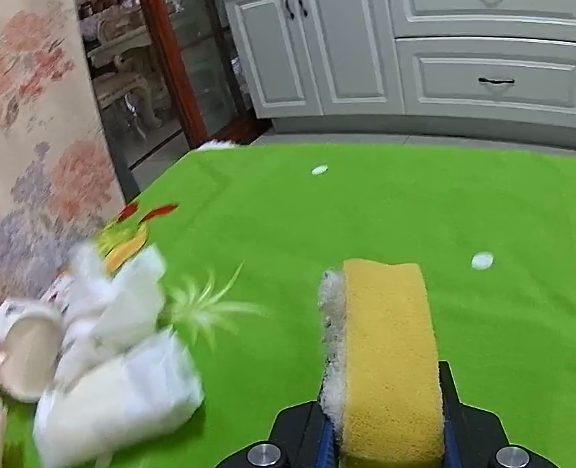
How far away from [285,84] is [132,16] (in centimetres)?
80.7

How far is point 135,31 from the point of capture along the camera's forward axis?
5.665ft

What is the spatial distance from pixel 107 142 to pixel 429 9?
1.17m

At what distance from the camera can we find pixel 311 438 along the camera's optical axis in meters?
0.08

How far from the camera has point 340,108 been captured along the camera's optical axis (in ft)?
5.74

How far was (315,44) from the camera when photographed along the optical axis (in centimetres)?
161.0

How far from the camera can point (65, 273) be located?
1.042 ft

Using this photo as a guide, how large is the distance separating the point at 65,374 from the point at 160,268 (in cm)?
7.7

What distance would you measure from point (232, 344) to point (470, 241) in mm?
128

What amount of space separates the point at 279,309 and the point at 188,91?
1861mm

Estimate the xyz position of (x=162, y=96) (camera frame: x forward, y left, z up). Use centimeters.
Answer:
(192.5, 62.7, 65.7)

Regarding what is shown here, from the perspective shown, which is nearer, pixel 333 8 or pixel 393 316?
pixel 393 316

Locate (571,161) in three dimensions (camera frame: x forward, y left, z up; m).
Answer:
(0.227, -0.179, 0.052)

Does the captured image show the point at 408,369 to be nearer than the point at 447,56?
Yes

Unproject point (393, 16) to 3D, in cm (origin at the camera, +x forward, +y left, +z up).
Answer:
(136.6, -33.8, 79.9)

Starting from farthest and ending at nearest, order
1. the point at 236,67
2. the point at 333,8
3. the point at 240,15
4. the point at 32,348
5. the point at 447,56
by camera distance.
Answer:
the point at 236,67
the point at 240,15
the point at 333,8
the point at 447,56
the point at 32,348

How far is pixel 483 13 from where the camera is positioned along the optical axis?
1174 mm

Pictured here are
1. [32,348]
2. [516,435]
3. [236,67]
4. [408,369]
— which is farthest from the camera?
[236,67]

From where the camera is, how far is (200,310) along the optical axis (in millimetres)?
224

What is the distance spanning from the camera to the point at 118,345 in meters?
0.19

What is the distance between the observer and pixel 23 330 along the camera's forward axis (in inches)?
7.71

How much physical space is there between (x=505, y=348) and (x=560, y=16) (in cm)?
137.9

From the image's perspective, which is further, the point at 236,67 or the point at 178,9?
the point at 236,67
